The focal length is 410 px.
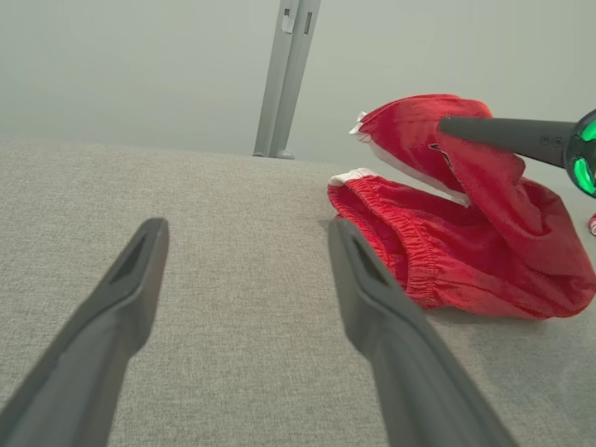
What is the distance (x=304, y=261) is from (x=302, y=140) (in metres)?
0.555

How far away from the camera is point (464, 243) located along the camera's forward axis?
0.296 m

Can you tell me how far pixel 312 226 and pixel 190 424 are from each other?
0.199 m

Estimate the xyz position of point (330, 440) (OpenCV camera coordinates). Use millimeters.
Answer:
(16, 109, 209)

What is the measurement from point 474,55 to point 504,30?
0.212ft

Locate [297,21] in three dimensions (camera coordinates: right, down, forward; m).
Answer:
(0.000, -0.350, 0.695)

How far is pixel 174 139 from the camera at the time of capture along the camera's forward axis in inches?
29.32

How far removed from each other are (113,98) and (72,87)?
7.2 cm

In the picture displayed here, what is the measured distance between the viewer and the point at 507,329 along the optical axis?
0.307 metres

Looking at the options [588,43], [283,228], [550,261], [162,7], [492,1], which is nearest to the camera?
[550,261]

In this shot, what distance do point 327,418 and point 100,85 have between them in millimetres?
661

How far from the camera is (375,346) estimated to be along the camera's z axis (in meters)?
0.084

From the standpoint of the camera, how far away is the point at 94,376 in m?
0.062

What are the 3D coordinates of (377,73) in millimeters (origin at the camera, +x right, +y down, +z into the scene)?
(150, -285, 784)

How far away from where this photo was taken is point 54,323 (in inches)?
8.42

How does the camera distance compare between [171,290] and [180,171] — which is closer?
[171,290]

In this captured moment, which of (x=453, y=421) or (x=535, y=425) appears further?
(x=535, y=425)

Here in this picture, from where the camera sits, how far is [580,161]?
0.236 metres

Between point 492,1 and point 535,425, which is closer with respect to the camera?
point 535,425

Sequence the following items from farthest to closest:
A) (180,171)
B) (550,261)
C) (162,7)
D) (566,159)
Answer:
(162,7)
(180,171)
(550,261)
(566,159)

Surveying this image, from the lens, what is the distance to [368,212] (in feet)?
1.025

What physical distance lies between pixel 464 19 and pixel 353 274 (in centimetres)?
82.4

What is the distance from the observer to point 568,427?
255mm
